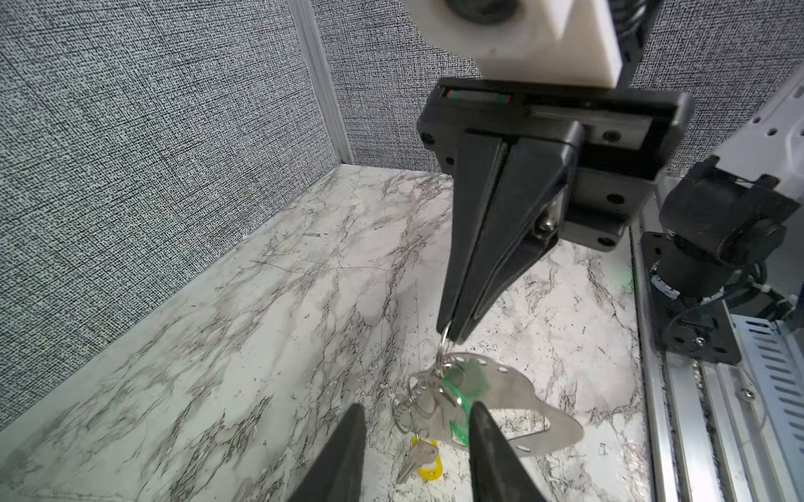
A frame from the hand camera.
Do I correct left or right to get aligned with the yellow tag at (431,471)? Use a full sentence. To bring the tool in line with the yellow tag at (431,471), nudge it right.
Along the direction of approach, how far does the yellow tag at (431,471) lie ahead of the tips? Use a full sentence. Along where the gripper points, the separation between its tips and the yellow tag at (431,471) is 9.0 cm.
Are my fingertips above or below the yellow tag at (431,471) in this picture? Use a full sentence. In the picture, the fingertips are above the yellow tag at (431,471).
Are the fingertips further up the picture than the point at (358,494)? Yes.
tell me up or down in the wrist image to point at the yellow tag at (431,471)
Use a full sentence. For pointing at the yellow tag at (431,471), the required shift in the wrist image is down.
